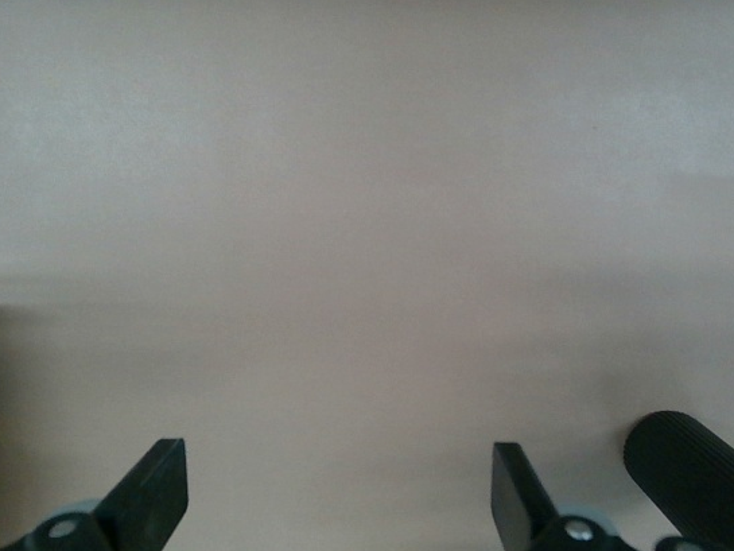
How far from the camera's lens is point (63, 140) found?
0.52 meters

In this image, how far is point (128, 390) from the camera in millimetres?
570

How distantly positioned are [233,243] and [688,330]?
495 millimetres

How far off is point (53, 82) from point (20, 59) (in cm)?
3.6

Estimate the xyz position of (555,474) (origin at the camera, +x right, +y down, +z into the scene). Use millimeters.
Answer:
(213, 225, 586)

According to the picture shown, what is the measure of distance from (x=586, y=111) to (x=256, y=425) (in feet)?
1.57

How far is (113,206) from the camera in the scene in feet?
1.75

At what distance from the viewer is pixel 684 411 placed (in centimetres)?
57.1

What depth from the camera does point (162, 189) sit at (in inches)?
20.88

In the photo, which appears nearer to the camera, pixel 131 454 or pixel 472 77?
pixel 472 77

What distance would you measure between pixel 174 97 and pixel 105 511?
477 mm

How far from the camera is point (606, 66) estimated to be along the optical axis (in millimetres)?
505

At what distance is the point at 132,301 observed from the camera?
1.812 ft

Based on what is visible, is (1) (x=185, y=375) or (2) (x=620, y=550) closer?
(2) (x=620, y=550)

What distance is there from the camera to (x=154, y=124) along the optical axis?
0.52 meters

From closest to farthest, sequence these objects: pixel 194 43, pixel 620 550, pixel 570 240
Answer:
pixel 620 550 < pixel 194 43 < pixel 570 240

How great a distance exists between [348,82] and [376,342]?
0.27 metres

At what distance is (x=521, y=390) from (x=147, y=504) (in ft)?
1.64

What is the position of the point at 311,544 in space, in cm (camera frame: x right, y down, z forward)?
(-6.3, 30.9, 60.3)

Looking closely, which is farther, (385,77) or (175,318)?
(175,318)

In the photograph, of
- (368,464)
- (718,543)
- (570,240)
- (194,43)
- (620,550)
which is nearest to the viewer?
(620,550)

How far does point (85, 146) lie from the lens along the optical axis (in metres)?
0.52

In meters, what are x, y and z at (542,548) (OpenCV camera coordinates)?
(0.034, 0.053, 0.101)
